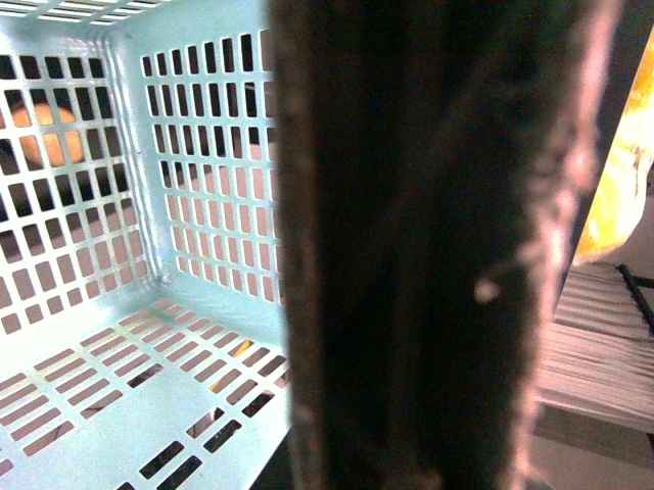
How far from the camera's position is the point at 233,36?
0.802 feet

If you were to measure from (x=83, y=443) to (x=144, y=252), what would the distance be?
161mm

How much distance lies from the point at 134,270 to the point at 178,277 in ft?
0.12

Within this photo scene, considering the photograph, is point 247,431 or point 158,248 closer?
point 247,431

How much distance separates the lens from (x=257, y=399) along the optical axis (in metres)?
0.26

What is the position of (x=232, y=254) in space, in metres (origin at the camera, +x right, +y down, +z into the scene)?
(-0.074, 0.003, 0.323)

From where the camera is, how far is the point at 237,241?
0.31m

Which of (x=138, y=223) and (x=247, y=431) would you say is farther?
(x=138, y=223)

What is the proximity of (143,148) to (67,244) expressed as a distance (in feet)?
0.30

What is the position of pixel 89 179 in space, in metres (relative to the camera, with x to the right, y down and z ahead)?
(-0.175, -0.053, 0.299)

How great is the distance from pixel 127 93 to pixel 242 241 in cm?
13.9

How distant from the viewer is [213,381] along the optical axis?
27.0 centimetres

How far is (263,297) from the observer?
31.2 cm

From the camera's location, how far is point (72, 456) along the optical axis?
0.22m

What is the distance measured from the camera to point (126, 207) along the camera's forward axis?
0.33m

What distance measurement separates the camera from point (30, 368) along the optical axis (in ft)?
0.93

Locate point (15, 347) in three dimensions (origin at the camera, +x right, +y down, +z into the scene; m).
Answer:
(-0.215, 0.067, 0.280)

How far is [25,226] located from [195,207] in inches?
4.52

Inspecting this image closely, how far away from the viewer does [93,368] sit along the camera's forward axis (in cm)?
28.2

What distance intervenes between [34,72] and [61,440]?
0.781ft
